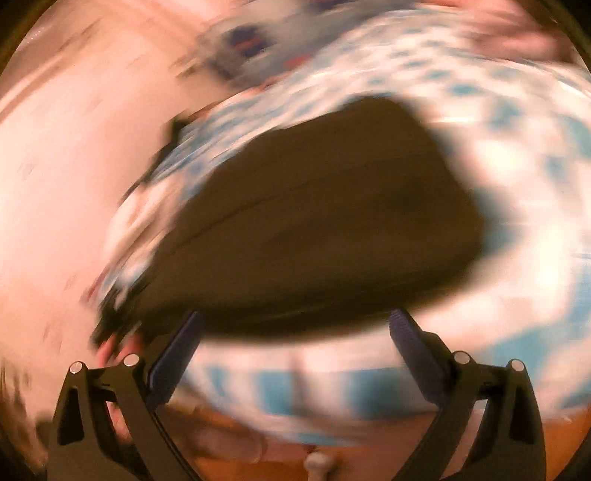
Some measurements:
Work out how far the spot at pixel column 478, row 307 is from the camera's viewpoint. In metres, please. 0.12 metres
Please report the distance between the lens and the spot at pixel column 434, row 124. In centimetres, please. 23 centimetres
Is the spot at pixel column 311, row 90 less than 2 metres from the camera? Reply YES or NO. YES
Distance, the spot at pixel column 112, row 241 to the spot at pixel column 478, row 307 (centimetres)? 86 centimetres
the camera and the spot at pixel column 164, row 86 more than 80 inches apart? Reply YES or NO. NO
